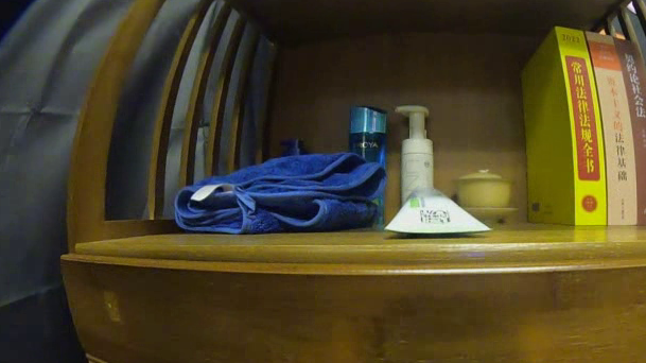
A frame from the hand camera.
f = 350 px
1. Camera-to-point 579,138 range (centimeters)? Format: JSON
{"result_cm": 32.2}
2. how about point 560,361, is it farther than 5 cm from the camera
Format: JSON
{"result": true}
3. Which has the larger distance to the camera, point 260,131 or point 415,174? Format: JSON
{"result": "point 260,131"}
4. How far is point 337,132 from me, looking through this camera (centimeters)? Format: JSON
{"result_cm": 58.4}
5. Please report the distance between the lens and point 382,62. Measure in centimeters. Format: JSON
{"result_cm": 58.1}
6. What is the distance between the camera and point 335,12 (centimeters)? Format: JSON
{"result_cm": 55.2}
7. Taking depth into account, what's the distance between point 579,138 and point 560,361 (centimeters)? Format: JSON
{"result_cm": 32.0}
